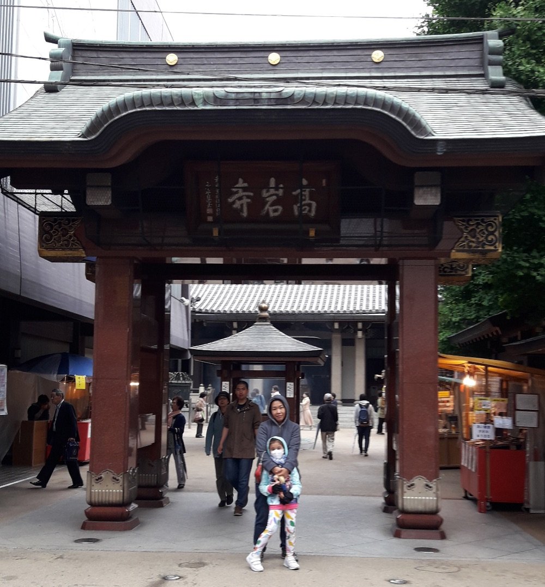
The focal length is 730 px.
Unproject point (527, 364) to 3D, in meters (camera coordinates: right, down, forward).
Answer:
(4.92, 1.36, 14.07)

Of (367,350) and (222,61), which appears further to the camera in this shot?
(367,350)

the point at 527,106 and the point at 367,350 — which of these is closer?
the point at 527,106

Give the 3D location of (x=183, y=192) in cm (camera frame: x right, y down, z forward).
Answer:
(-119, -136, 982)

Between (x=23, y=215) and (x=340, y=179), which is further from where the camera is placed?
(x=23, y=215)

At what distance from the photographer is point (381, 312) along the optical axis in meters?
34.6

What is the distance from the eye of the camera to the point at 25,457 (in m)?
16.8

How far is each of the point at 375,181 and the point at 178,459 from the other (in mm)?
6846

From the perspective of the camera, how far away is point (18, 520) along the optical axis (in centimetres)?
1012

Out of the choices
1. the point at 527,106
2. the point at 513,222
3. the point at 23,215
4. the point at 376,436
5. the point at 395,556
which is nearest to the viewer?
the point at 395,556

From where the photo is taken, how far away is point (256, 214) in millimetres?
9289

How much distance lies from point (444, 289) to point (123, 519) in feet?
36.0

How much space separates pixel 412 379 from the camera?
367 inches

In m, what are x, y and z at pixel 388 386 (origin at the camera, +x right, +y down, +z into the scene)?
(1.80, 1.46, 11.38)

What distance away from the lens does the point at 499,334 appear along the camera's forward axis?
56.4 feet

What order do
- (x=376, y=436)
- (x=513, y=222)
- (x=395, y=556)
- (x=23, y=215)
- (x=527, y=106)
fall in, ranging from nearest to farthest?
1. (x=395, y=556)
2. (x=527, y=106)
3. (x=513, y=222)
4. (x=23, y=215)
5. (x=376, y=436)

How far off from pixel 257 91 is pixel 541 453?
727cm

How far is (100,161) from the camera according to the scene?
8.48 meters

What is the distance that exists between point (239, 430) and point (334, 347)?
26150 millimetres

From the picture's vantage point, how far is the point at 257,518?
25.6 ft

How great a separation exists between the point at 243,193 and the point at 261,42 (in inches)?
130

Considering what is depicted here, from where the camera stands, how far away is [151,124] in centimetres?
823

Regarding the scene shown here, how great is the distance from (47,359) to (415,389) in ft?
38.1
